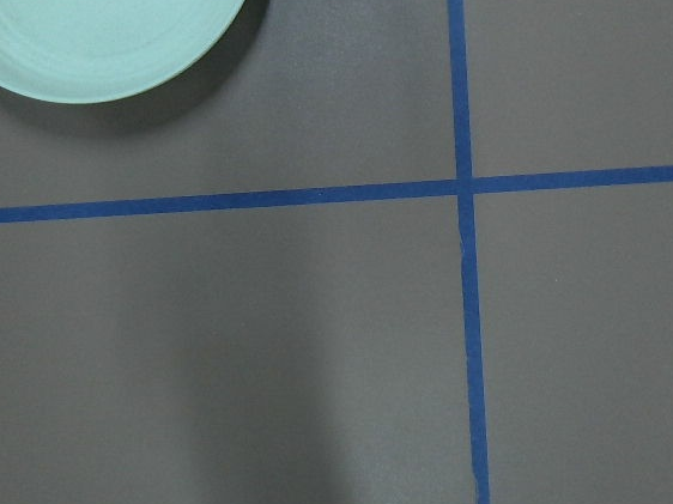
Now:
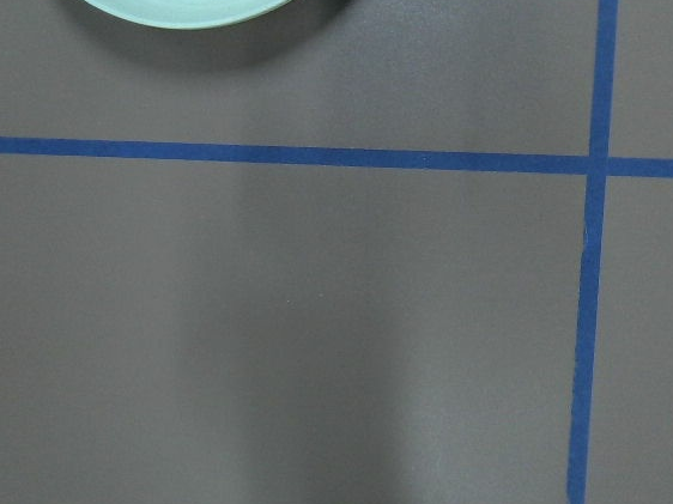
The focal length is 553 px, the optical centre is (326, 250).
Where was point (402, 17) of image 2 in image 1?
[287, 74]
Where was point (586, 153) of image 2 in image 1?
[454, 177]
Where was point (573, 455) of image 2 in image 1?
[474, 437]
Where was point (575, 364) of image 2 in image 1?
[467, 358]
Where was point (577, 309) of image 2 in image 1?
[463, 310]
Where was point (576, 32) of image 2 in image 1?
[434, 76]
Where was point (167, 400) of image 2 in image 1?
[113, 435]
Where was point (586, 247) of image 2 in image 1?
[463, 256]
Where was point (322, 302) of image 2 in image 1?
[244, 329]
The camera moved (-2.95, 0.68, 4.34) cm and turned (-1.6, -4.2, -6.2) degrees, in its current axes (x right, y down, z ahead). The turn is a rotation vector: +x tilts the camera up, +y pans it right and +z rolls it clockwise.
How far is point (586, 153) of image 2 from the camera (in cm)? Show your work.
Same point in image 1: (454, 177)
Lens distortion: small
Corrected for the turn = (454, 177) rotated by (1.6, 4.2, 6.2) degrees = (506, 176)
Disparity in x = 506 - 586 = -80 px
Pixels from centre = 506 - 326 = 180 px
Depth = (focal length × move right - pixels from centre × move ahead) / disparity = (553 × (-2.95) - 180 × 4.34) / (-80) = (-1631.35 - 781.2) / (-80) = -2412.55 / (-80) = 30.2 cm
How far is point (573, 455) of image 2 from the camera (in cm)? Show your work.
Same point in image 1: (474, 437)
Lens distortion: small
Corrected for the turn = (474, 437) rotated by (1.6, 4.2, 6.2) degrees = (496, 441)
Disparity in x = 496 - 573 = -77 px
Pixels from centre = 496 - 326 = 170 px
Depth = (focal length × move right - pixels from centre × move ahead) / disparity = (553 × (-2.95) - 170 × 4.34) / (-77) = (-1631.35 - 737.8) / (-77) = -2369.15 / (-77) = 30.8 cm
